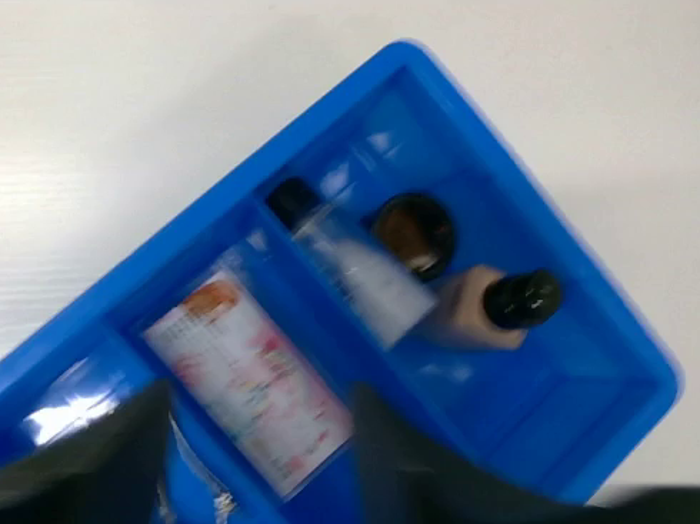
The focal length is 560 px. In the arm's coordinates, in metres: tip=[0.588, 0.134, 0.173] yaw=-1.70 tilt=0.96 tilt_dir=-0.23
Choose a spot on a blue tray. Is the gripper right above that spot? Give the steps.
Blue tray: pixel (562, 410)
Where the gripper would land: (234, 381)
Error right in the picture ~ 0.165 m
Error up in the picture ~ -0.016 m
Picture right, in the arm's axes = (cos(yaw), sin(yaw)) = (cos(-1.70), sin(-1.70)) = (-0.129, -0.992)
Picture up, in the arm's axes = (-sin(yaw), cos(yaw)) = (0.992, -0.129)
Move = error right * picture right + error up * picture up = 0.165 * (-0.129, -0.992) + (-0.016) * (0.992, -0.129) = (-0.037, -0.162) m
Goal = tip + move = (0.588, 0.134) + (-0.037, -0.162) = (0.551, -0.028) m
Length of the move = sqrt((-0.037)**2 + (-0.162)**2) = 0.166 m
Lined up (within 0.02 m)? 0.166 >= 0.02, so no
